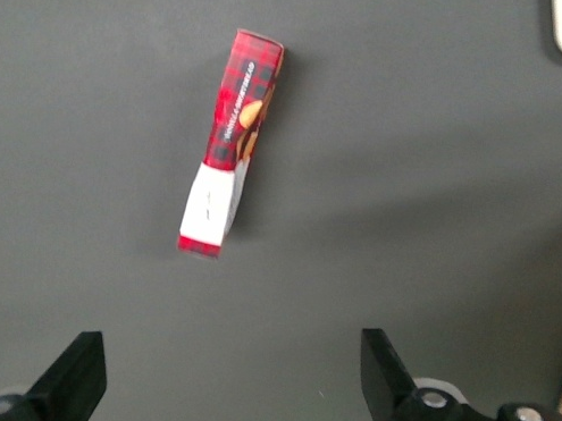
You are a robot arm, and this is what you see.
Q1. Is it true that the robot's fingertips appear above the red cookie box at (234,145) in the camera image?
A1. no

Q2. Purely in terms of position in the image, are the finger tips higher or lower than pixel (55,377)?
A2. higher

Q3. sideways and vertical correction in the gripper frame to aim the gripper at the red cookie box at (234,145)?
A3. left 0.010 metres; up 0.055 metres

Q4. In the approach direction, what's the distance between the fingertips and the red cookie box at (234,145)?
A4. 0.232 metres

